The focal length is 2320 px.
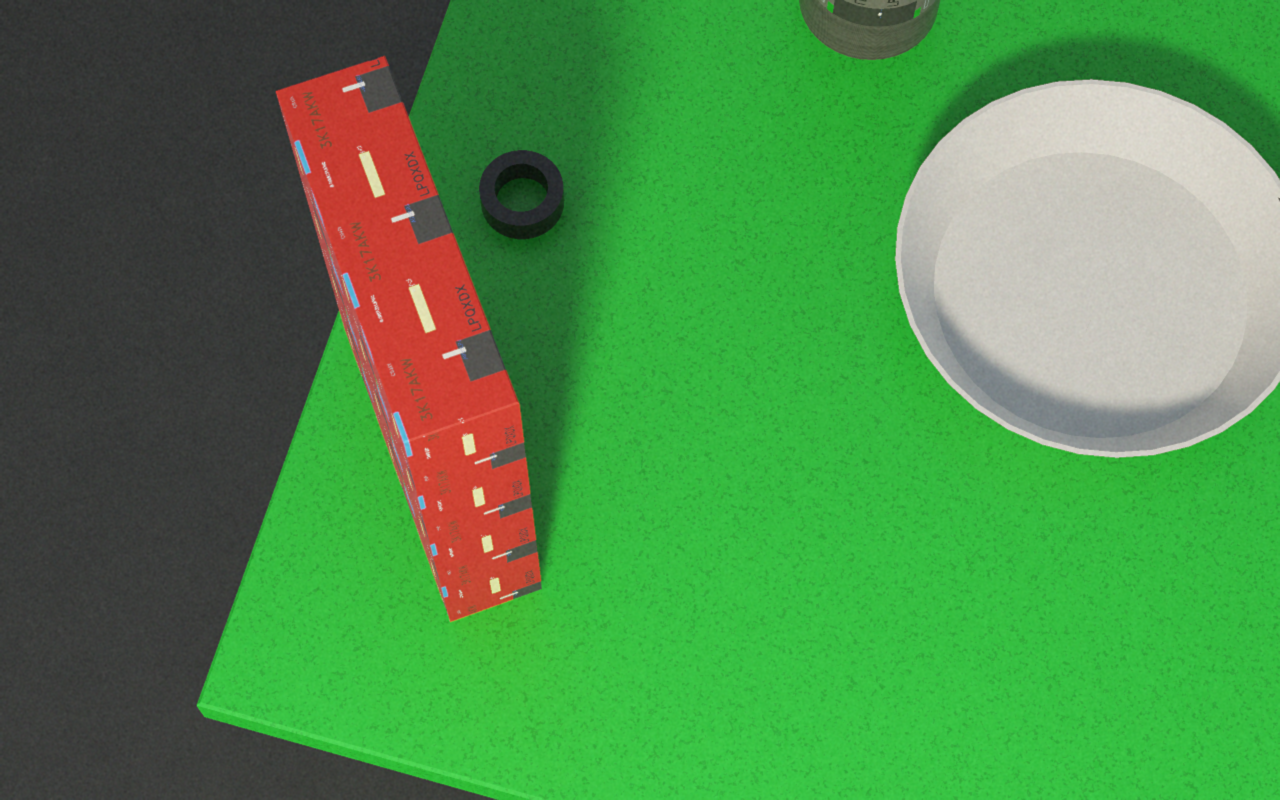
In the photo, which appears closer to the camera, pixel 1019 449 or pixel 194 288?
pixel 1019 449

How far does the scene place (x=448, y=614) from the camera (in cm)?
129.0

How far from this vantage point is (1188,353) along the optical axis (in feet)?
4.469

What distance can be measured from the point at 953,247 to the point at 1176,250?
13.3 centimetres

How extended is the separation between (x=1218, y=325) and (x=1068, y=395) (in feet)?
0.334

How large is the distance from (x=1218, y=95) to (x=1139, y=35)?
6.2 cm

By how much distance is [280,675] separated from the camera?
4.241ft

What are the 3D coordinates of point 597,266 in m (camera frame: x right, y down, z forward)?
(-0.025, -0.080, 1.386)

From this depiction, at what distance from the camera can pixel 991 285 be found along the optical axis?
4.521 ft

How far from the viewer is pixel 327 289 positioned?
2344mm

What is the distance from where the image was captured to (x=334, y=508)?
132.9 cm

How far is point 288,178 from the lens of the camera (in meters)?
2.390

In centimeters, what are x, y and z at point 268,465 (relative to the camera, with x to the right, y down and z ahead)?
(-36.4, 6.4, 227.4)

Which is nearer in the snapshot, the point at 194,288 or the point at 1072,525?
the point at 1072,525

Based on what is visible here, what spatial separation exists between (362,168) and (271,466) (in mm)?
1219

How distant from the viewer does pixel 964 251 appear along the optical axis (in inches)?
54.57

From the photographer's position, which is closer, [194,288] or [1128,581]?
[1128,581]
